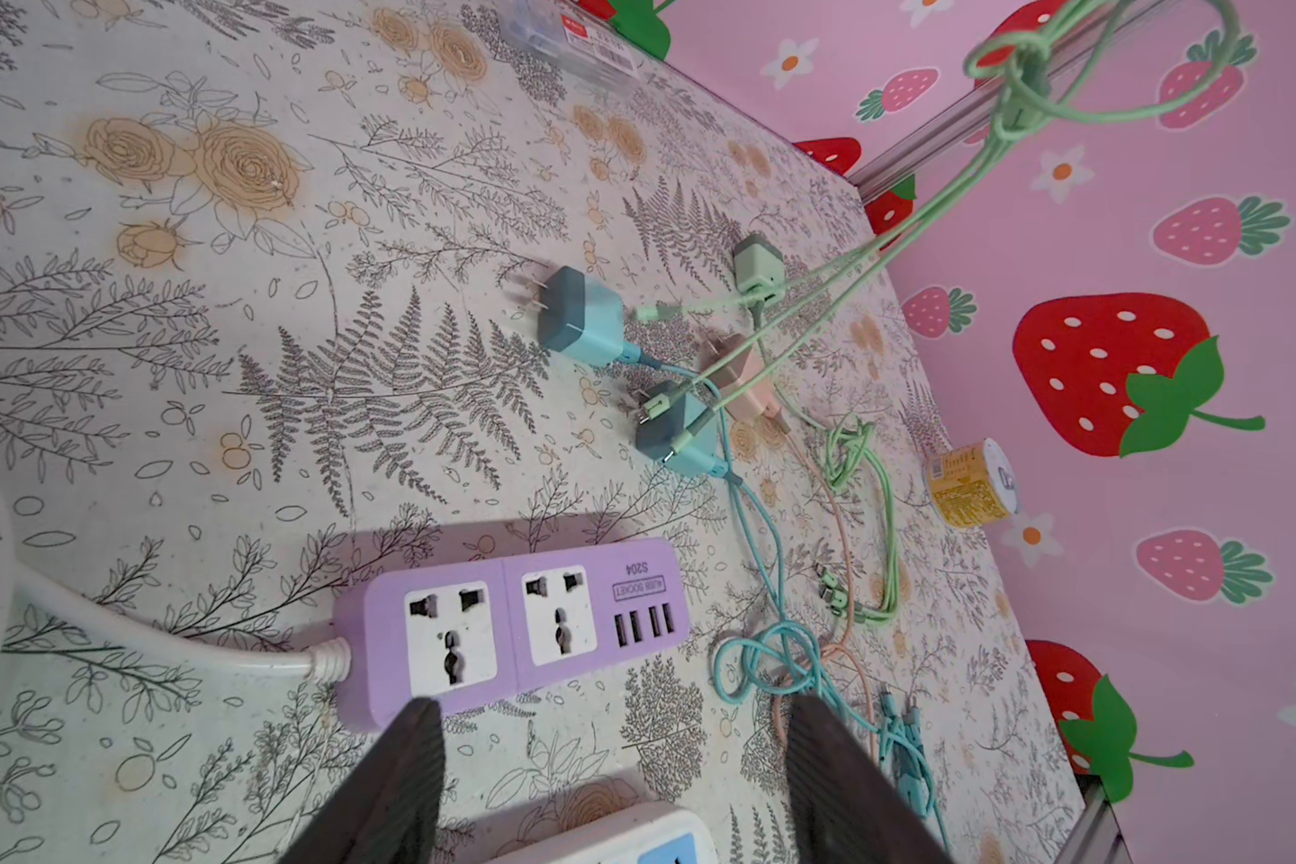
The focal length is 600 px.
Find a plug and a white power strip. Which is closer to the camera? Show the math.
Plug: pixel (581, 324), depth ≈ 33.4 cm
White power strip: pixel (647, 849), depth ≈ 24.7 cm
Compare the depths: 24.7 < 33.4
Closer to the camera: white power strip
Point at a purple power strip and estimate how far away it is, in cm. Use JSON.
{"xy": [503, 639], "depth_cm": 23.6}
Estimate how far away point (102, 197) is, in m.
0.23
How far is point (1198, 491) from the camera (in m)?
0.61
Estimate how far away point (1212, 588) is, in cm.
59.6
